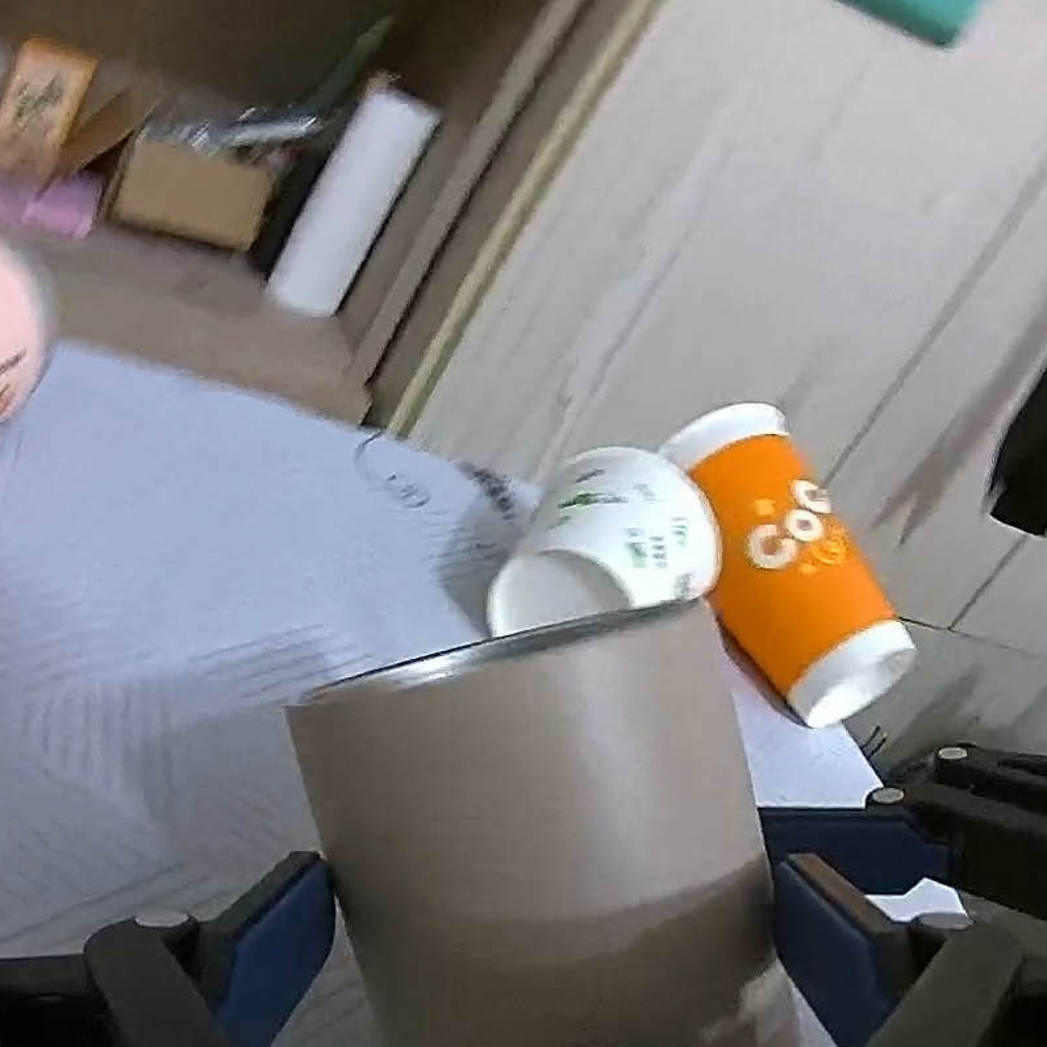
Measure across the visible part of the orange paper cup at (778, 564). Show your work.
Physical size ≈ 15.0 cm
Opposite edges: (696, 422), (861, 708)
Size in the image = √((861 − 696)² + (708 − 422)²) = 330 px
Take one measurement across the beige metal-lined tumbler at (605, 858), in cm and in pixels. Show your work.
Physical size ≈ 6.1 cm
Opposite edges: (348, 931), (756, 817)
Size in the image = √((756 − 348)² + (931 − 817)²) = 424 px
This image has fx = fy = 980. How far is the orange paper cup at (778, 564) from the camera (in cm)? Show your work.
Distance from the camera = focal length × physical size ÷ size in the image = 980 × 15.0 ÷ 330 = 44.5 cm
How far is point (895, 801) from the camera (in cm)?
19.5
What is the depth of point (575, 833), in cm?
12.1
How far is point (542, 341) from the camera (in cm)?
66.0
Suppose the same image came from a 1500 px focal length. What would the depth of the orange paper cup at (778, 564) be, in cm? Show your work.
Distance from the camera = focal length × physical size ÷ size in the image = 1500 × 15.0 ÷ 330 = 68.2 cm
